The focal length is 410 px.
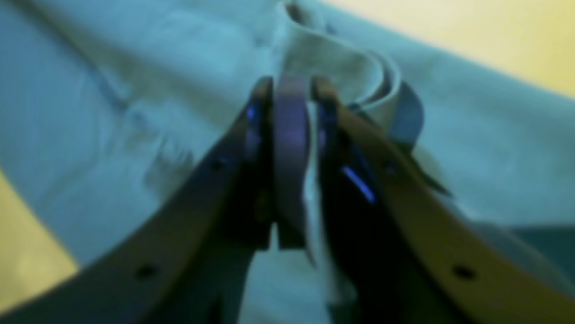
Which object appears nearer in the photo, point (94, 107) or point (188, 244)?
point (188, 244)

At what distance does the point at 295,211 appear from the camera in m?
0.098

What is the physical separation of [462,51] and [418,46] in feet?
0.058

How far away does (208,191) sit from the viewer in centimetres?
7.8

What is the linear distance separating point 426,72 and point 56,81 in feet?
0.609

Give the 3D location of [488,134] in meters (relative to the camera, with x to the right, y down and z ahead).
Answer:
(0.074, -0.010, 0.147)

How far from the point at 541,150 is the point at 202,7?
153mm

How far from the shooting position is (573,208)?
0.137 m

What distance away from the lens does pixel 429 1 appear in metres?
0.166

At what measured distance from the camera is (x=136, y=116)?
0.195 metres

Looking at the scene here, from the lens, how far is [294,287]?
16.4 cm

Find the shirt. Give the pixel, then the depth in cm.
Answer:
[45,102], 21.6 cm

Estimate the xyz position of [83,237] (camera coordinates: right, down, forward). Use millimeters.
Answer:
(-99, 36, 205)

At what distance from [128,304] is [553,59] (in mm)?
166

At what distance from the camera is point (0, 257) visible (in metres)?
0.237

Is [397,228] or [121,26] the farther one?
[121,26]

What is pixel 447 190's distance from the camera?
150 millimetres

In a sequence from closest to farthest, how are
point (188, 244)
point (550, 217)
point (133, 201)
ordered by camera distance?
point (188, 244) → point (550, 217) → point (133, 201)
